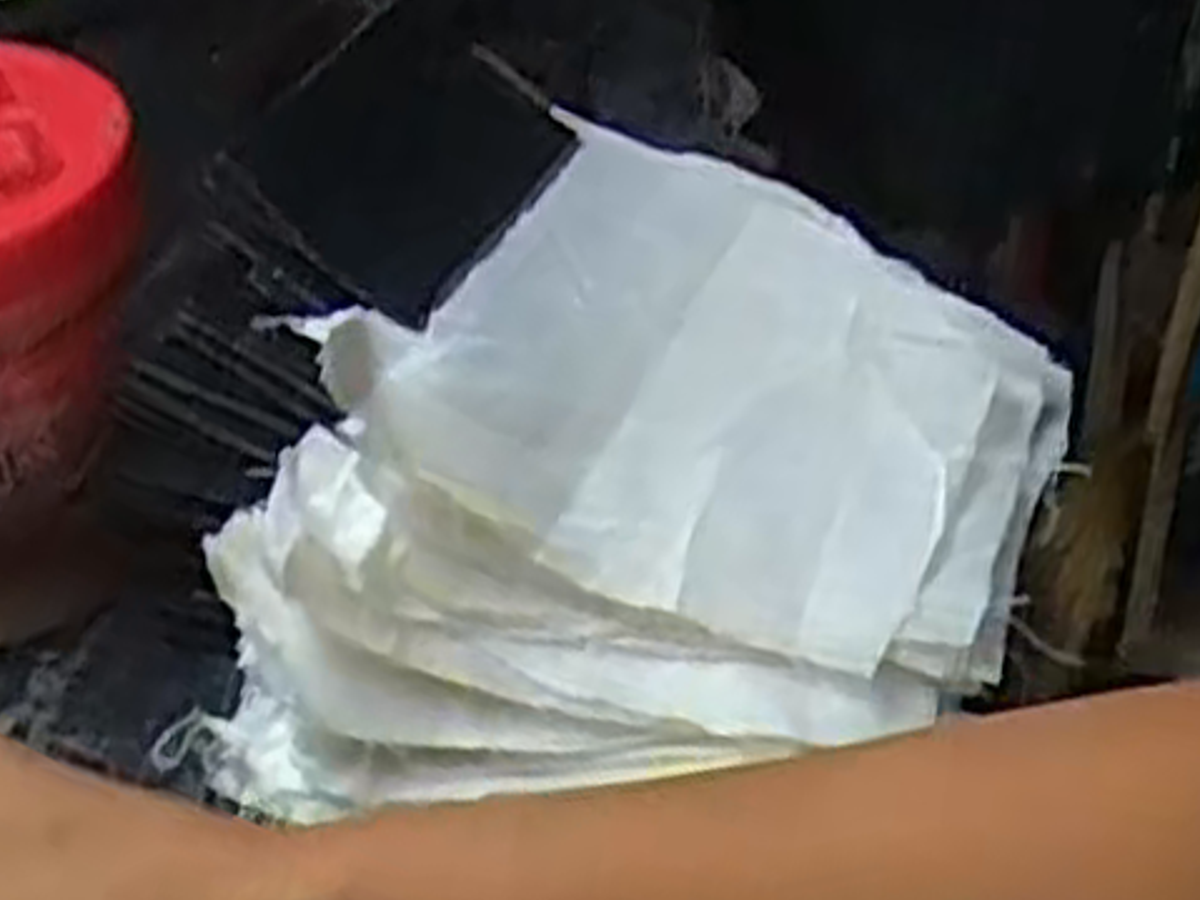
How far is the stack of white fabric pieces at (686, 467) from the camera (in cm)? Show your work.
Endpoints: (205, 544), (1025, 544)
Actual size ≈ 21.3 cm
Size in pixels = 1025 - 205 = 820 px
Focal length ≈ 1800 px
Distance from the camera = focal length · actual size / size in pixels = 1800 · 21.3 / 820 = 46.8 cm
